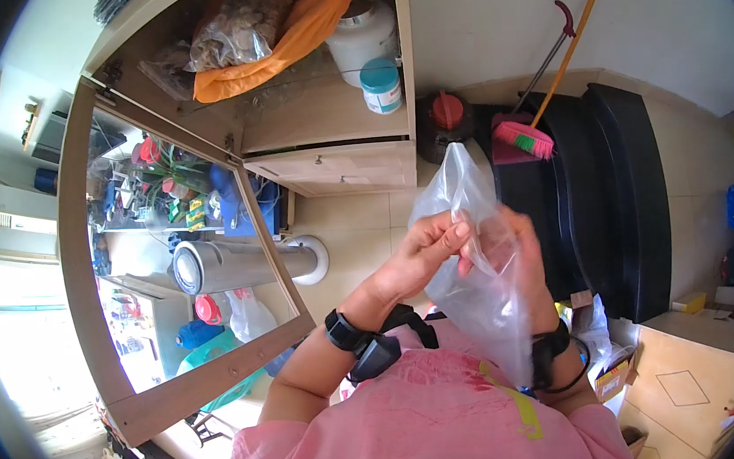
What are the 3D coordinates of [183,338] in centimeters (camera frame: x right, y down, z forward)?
(-116.4, 69.7, 132.5)

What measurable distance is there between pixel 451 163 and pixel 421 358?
26.8 cm

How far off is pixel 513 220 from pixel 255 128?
90.6cm

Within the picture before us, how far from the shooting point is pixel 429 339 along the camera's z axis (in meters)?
0.437

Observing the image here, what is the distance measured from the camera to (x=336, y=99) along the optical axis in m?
0.816

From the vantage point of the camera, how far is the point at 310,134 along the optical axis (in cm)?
84.2

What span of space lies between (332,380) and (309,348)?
0.060 meters

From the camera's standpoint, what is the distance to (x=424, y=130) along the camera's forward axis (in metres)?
1.218

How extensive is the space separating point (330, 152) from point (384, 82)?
0.312 meters

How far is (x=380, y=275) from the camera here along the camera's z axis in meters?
0.303

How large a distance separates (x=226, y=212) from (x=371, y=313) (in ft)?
3.835

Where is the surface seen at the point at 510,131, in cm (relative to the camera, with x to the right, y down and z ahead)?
(74.9, -51.0, 121.2)

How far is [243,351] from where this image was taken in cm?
46.2

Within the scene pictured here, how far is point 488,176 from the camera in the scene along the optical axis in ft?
4.781

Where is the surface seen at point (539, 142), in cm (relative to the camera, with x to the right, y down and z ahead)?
(93.2, -46.3, 120.1)

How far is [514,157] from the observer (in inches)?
53.36

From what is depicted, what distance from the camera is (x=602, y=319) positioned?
36.58 inches
